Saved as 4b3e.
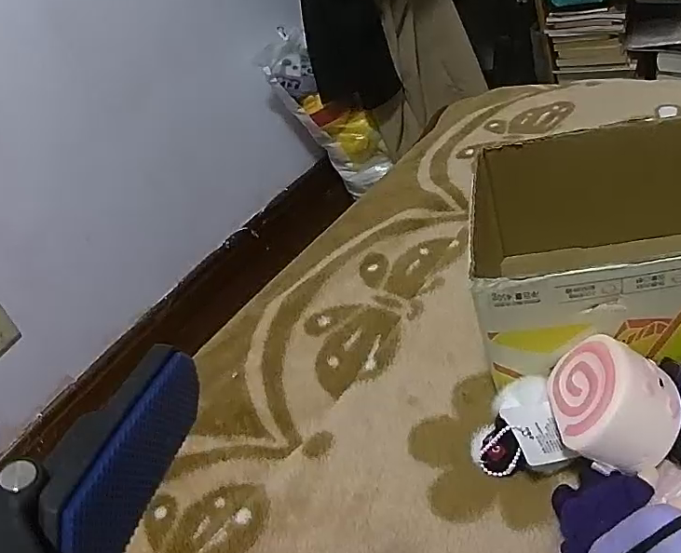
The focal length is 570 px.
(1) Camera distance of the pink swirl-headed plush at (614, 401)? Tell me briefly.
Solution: Depth: 25.7 cm.
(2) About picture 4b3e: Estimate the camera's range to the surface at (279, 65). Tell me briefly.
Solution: 128.8 cm or so.
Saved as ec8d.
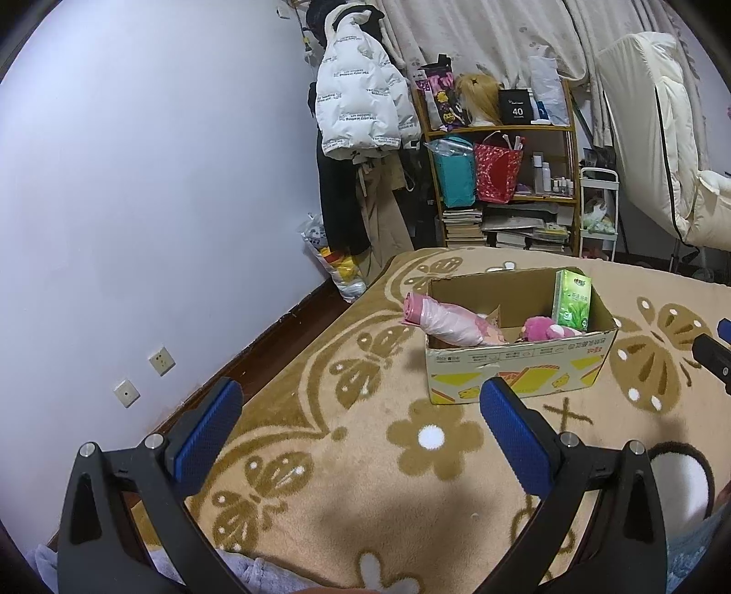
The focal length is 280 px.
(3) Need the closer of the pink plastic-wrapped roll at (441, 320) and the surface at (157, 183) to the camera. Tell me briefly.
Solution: The pink plastic-wrapped roll at (441, 320), I think.
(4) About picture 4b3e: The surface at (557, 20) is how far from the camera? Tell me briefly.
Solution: The depth is 115.7 cm.
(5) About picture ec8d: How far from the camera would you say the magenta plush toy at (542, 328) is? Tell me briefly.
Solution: Estimated at 27.7 cm.
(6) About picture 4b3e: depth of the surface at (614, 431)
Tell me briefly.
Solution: Looks like 25.5 cm.
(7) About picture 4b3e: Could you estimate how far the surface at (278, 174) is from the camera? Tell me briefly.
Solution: It's about 149.3 cm away.
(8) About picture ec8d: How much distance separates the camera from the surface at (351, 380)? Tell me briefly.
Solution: Its depth is about 44.0 cm.
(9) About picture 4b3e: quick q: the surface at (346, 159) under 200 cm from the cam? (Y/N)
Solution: Y
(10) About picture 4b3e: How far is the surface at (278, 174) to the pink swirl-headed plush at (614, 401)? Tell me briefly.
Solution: Best guess: 131.4 cm.
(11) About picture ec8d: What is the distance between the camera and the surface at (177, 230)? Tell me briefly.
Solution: Maybe 87.8 cm.
